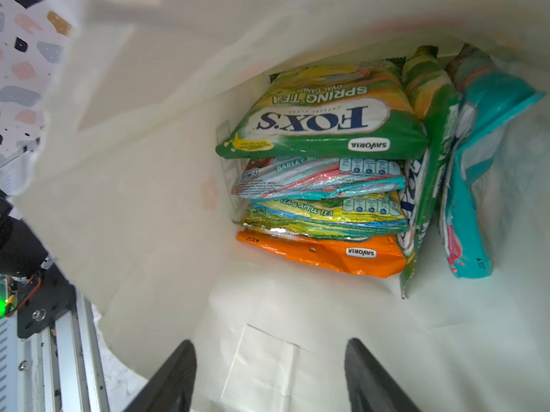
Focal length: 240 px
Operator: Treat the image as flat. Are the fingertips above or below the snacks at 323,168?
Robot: below
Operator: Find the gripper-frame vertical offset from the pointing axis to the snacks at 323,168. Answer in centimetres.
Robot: up by 3.4 centimetres
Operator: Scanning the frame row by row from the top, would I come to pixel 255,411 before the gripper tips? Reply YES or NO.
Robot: NO
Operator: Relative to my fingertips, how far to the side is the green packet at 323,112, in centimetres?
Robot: right by 4.0 centimetres
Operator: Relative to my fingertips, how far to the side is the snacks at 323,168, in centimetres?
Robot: right by 4.1 centimetres
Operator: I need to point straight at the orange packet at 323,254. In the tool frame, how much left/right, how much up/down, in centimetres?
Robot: right by 4.4 centimetres, then down by 2.7 centimetres
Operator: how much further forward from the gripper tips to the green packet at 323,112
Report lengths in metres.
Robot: 0.123 metres
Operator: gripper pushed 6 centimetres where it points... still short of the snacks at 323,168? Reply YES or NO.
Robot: YES
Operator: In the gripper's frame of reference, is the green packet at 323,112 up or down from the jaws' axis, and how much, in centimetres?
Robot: up by 7.0 centimetres
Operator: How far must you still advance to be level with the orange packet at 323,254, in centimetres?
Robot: 9.8 centimetres
